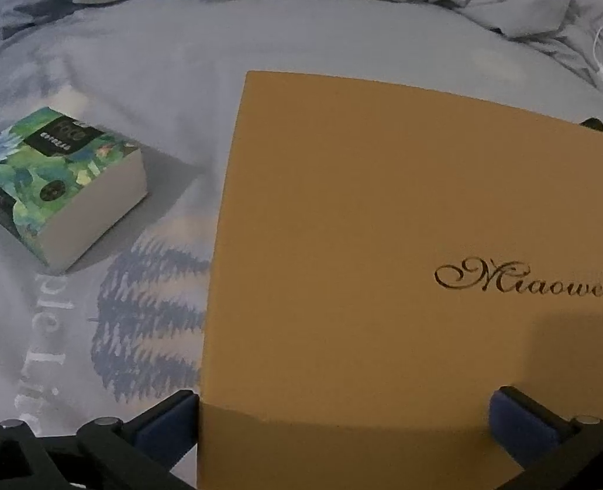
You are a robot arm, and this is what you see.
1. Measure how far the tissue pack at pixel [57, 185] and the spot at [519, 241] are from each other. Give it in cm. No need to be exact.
27 cm
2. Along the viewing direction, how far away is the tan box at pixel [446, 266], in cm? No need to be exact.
16 cm
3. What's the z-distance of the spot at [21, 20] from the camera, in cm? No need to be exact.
49 cm
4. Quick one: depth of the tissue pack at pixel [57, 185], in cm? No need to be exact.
25 cm
